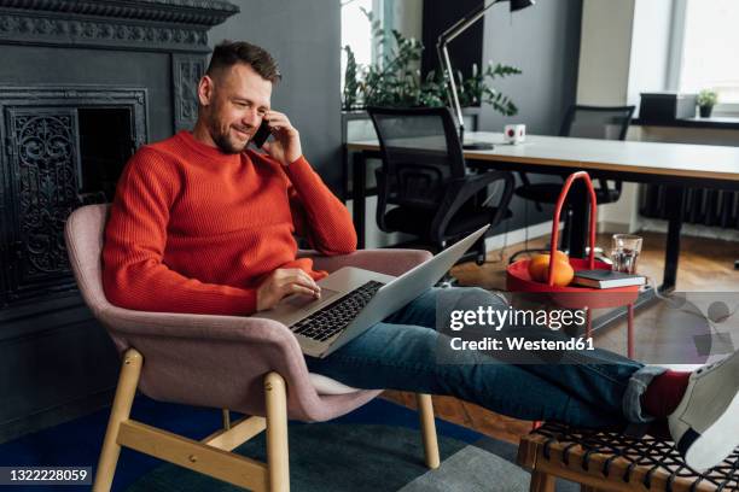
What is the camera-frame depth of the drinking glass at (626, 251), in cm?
177.0
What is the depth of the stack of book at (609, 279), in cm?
160.6
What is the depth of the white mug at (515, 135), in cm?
371.3
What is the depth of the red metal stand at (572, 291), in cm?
156.5
